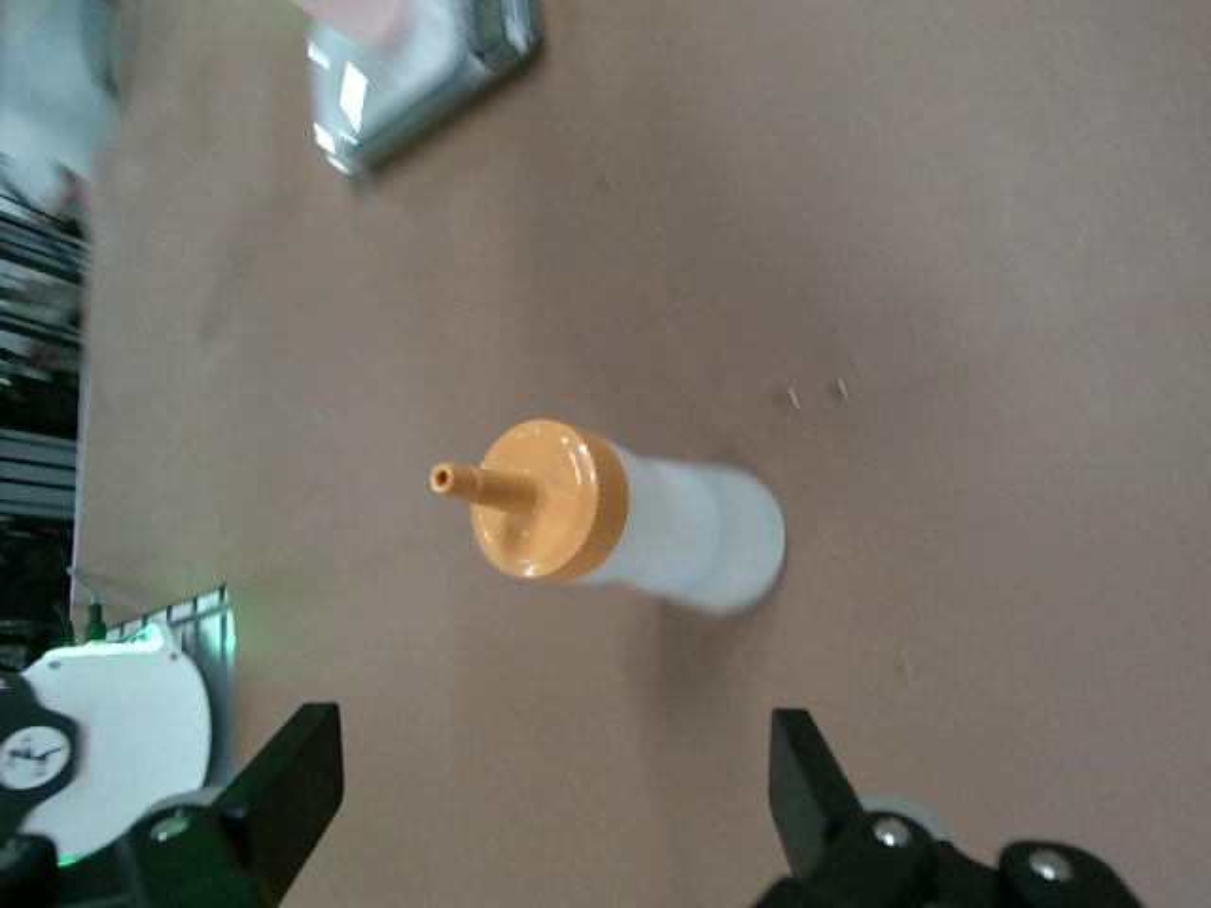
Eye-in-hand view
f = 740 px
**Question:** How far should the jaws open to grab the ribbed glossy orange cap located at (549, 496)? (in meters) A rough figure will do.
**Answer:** 0.05 m

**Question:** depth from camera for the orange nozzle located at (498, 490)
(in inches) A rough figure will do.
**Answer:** 9 in

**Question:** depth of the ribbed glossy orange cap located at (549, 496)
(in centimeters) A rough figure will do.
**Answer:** 24 cm

